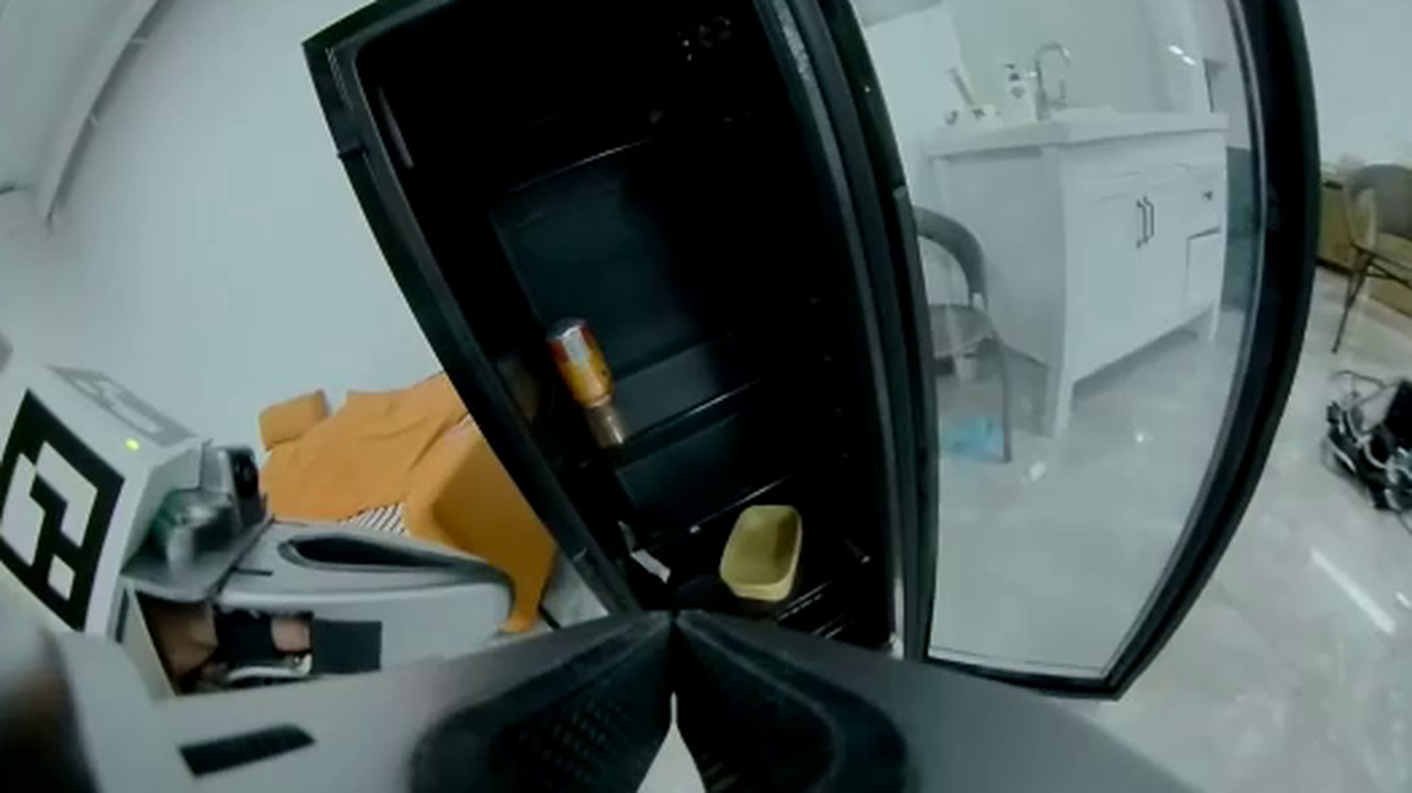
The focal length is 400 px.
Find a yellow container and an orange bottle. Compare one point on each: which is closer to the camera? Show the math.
Yellow container: at (762, 549), depth ~ 64.1 cm
Orange bottle: at (582, 380), depth ~ 54.1 cm
Comparison: 54.1 < 64.1
Closer: orange bottle
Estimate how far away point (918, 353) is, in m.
0.319
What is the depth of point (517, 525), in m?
0.917
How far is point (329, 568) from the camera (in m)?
0.107
